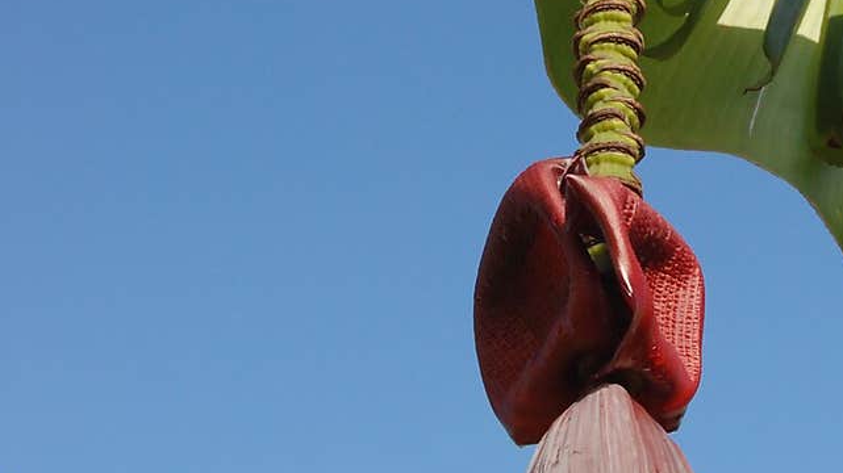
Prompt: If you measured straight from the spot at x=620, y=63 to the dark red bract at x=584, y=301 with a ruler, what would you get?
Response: ~13.5 cm

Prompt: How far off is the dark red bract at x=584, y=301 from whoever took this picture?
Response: ~119.5 cm

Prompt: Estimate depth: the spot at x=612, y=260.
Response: ~118.6 cm

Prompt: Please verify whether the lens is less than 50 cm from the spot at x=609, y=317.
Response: no

